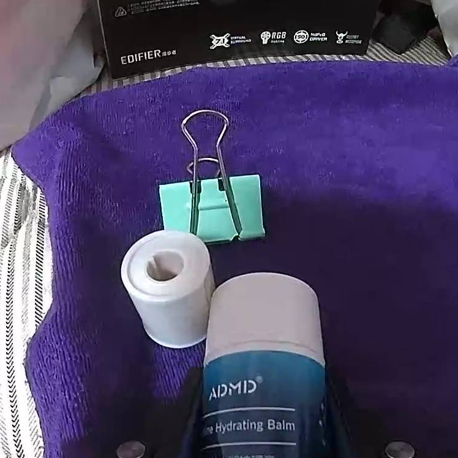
> Considering only the vertical axis of the image, is the white tape roll at <167, 291> down or up from the white-and-blue ADMD balm jar at <262, 411>?
Up
> The purple towel at <394, 258> stays put; if you carried the white-and-blue ADMD balm jar at <262, 411> there, would you move it right or left across the image?
Right
> Does moving the purple towel at <394, 258> to where the white-and-blue ADMD balm jar at <262, 411> is mean moving it farther from the camera or closer to the camera?
Closer
> depth check: moving the white-and-blue ADMD balm jar at <262, 411> to the mint-green binder clip at <213, 206>, does it go closer to the camera or farther from it?
Farther
> In relation to the white tape roll at <167, 291>, is the white-and-blue ADMD balm jar at <262, 411> right or left in the image?
Right
> Down or up in the picture: which way must the white-and-blue ADMD balm jar at <262, 411> go to end up at the purple towel at <394, 258>?
Up
> Is the white tape roll at <167, 291> too wide relative to a 1.1 cm gripper opening?
Yes
> For the mint-green binder clip at <213, 206>, the stationary target, which direction must the purple towel at <394, 258> be moved horizontally in the image?
Left
